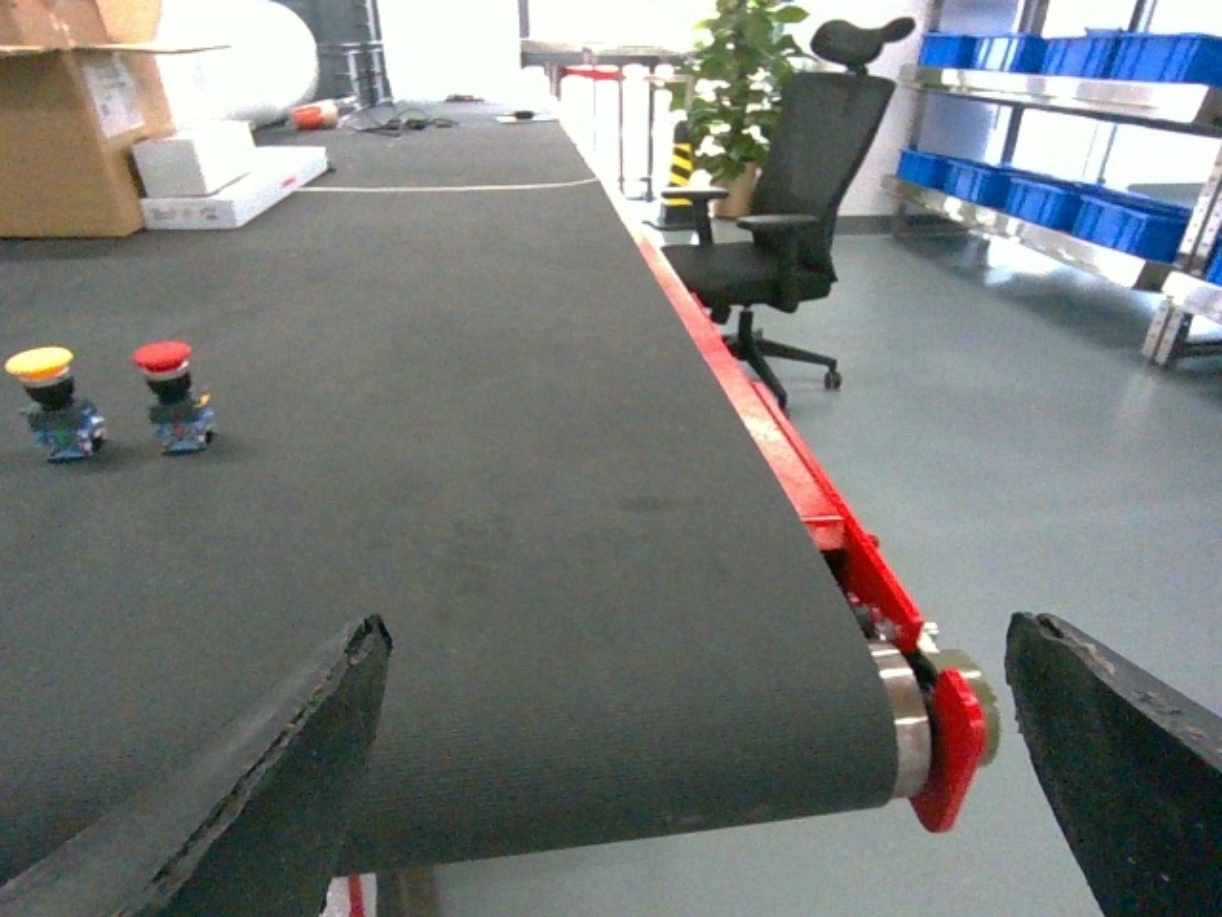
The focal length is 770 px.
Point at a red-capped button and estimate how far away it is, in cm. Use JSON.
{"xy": [163, 354], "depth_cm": 55.0}
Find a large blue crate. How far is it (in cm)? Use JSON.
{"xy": [1152, 58], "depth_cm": 259.6}
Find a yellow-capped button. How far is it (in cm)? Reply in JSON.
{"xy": [41, 363], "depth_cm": 53.5}
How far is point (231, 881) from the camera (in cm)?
6.8
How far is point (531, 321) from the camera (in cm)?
85.6
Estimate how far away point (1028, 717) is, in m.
0.096
